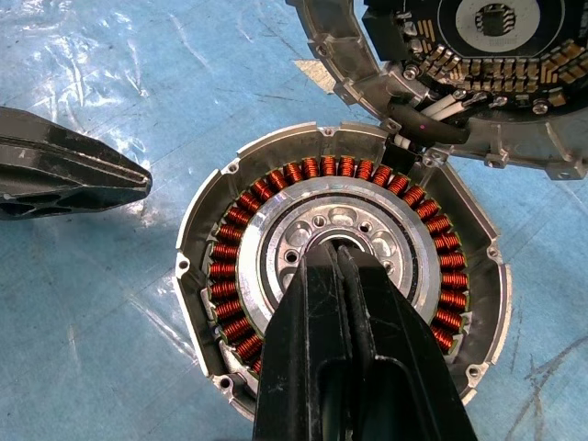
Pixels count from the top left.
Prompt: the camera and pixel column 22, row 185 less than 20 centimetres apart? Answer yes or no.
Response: Yes.

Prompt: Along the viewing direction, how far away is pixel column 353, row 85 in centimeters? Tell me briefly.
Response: Roughly 11 centimetres from the viewpoint.

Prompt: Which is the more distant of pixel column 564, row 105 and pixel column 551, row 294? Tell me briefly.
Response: Pixel column 551, row 294 is the more distant one.

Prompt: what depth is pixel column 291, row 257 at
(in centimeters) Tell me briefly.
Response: Roughly 11 centimetres from the viewpoint.

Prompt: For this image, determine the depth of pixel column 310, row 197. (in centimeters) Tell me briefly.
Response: It's 12 centimetres away.

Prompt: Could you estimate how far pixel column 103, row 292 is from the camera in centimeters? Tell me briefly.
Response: Looks like 14 centimetres.

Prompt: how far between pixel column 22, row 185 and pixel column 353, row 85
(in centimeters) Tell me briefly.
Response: It comes to 10 centimetres.

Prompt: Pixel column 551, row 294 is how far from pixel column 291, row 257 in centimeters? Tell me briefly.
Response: Roughly 10 centimetres.

